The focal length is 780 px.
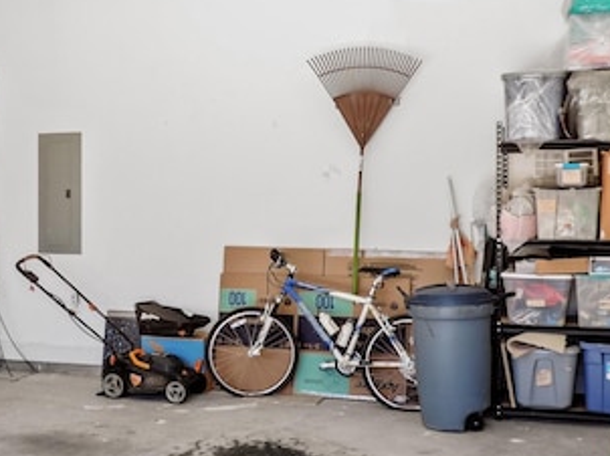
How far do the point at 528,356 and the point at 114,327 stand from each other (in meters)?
2.77

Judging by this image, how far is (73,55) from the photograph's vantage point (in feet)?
19.3

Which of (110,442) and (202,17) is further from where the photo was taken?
(202,17)

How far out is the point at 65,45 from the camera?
233 inches

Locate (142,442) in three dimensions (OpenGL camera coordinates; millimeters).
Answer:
(-875, -1153, -4124)

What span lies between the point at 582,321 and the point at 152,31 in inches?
141

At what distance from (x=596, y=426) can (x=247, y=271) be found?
242 cm

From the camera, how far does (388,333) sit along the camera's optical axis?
4.86m

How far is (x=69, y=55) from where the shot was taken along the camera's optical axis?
5900mm

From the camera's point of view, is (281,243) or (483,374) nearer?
(483,374)

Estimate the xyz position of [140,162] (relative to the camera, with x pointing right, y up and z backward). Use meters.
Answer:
(-1.24, 0.49, -5.77)

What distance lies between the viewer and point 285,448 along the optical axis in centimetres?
403

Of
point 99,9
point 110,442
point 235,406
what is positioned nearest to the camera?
point 110,442

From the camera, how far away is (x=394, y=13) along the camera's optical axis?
17.4 ft

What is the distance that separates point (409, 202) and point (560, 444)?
1840 mm

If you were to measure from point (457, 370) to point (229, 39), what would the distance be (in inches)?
112

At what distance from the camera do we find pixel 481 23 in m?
5.18

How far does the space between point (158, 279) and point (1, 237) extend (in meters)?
1.39

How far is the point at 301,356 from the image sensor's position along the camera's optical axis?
205 inches

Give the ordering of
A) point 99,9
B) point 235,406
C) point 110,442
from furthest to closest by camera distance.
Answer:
point 99,9, point 235,406, point 110,442

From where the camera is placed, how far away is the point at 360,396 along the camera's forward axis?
5100 mm

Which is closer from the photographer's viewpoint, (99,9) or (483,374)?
(483,374)

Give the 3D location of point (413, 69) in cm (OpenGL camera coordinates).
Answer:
(72, 106, -526)
